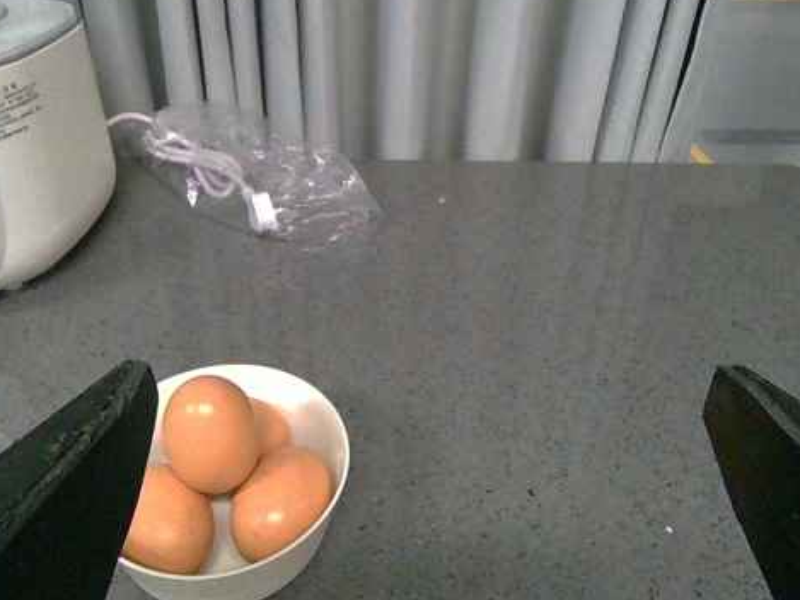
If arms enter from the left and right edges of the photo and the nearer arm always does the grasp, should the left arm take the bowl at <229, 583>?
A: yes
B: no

A

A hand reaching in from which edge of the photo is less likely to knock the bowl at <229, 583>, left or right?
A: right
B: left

A

